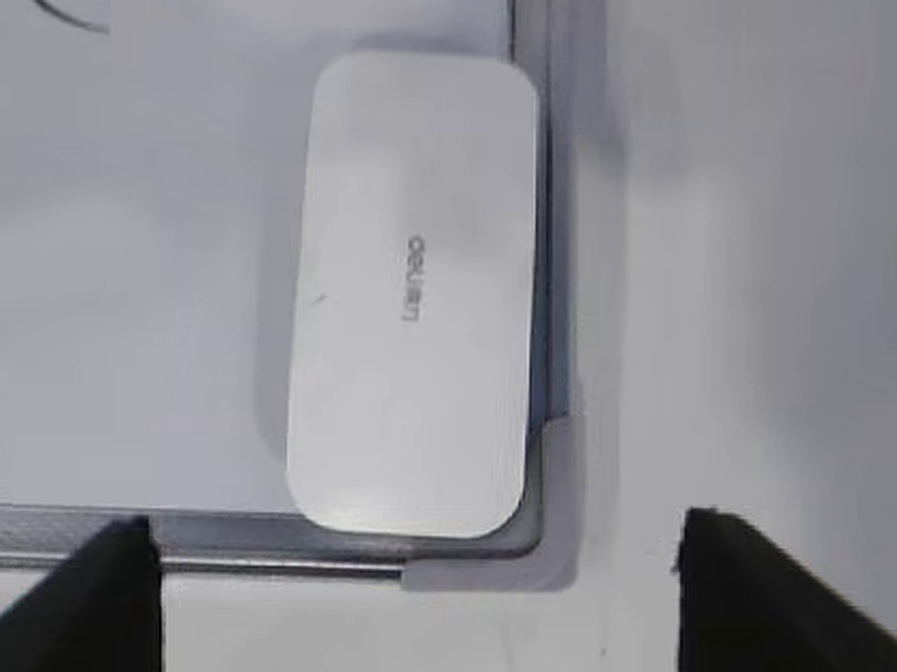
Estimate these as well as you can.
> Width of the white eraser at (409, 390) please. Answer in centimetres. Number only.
6.0
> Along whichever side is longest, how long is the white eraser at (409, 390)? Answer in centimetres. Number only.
12.9
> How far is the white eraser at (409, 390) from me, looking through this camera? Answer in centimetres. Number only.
26.3
